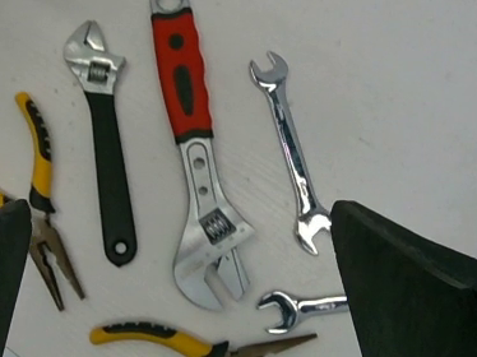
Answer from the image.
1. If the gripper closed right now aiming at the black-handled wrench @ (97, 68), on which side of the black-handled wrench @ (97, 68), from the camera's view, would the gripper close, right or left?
Right.
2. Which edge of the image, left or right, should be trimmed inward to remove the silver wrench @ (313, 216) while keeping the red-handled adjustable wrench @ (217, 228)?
Right.
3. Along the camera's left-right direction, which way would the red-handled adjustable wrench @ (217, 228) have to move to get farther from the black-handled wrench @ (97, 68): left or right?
Right.
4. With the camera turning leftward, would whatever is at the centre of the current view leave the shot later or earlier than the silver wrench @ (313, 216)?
Later.
